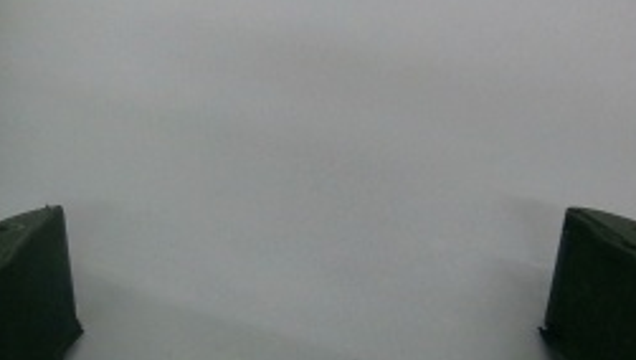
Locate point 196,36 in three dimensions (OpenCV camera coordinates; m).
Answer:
(-0.030, -0.036, 0.136)

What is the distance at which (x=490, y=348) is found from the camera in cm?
10.3

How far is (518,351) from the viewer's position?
10.4 centimetres

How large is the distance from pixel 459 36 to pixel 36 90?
0.104 m

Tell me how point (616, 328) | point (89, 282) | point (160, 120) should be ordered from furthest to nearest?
point (160, 120)
point (89, 282)
point (616, 328)

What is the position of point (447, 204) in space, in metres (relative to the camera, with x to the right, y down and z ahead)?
(0.027, 0.005, 0.118)

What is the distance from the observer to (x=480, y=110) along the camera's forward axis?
131 millimetres

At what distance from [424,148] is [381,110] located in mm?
13

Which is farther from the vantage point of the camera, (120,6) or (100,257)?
(120,6)

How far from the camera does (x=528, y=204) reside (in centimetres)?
11.9

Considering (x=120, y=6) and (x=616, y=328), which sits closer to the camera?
(x=616, y=328)

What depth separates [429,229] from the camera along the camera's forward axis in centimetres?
11.4

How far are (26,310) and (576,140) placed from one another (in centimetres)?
11.6

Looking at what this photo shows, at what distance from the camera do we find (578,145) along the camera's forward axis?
0.128 m

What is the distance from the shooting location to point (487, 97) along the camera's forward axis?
13.3 cm

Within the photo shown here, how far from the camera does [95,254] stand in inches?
4.16

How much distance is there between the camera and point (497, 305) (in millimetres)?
108

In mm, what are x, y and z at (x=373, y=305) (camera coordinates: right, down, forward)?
(10, 24, 106)

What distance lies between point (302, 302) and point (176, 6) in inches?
3.33

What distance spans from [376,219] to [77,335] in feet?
0.201

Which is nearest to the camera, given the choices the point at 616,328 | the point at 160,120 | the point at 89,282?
the point at 616,328
